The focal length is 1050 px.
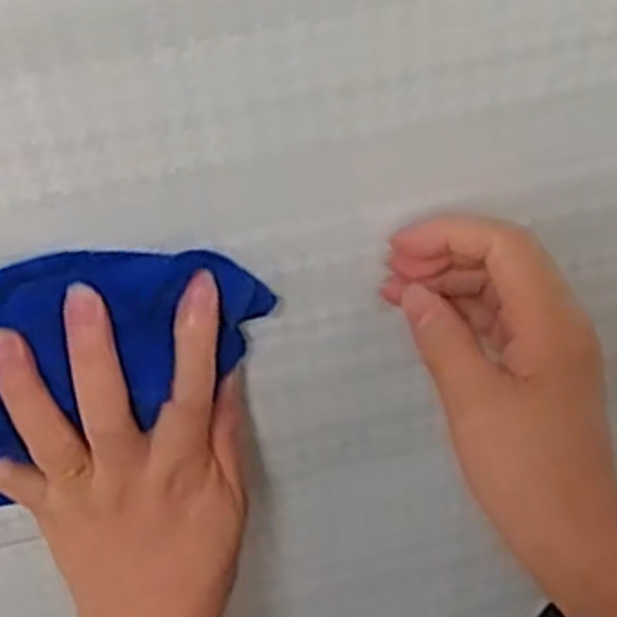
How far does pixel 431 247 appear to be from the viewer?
0.373m

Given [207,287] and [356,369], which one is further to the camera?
[356,369]

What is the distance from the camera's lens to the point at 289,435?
46.1 centimetres

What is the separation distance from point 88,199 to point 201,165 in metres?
0.046

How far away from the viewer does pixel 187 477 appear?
39.7 centimetres

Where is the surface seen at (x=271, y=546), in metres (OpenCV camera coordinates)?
(-0.019, 0.119, 0.524)

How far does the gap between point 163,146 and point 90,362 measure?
0.295ft

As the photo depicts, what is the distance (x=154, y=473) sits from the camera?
38.7 centimetres

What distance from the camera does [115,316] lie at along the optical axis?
355 mm

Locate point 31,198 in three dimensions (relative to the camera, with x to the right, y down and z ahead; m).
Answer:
(-0.105, -0.042, 0.399)

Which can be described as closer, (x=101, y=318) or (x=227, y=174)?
(x=101, y=318)

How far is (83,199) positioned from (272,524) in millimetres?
193

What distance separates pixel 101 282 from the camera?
35.1cm

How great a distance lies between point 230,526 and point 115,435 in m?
0.069

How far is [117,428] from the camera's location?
37.2cm

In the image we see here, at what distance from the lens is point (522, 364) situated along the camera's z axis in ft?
1.140

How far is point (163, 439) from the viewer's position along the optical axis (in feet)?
1.262

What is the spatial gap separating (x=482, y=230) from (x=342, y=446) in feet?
0.494

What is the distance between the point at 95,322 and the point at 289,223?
4.29 inches

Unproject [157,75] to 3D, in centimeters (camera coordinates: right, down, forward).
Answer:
(-5.3, -8.2, 37.3)

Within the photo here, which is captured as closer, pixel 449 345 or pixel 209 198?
pixel 449 345
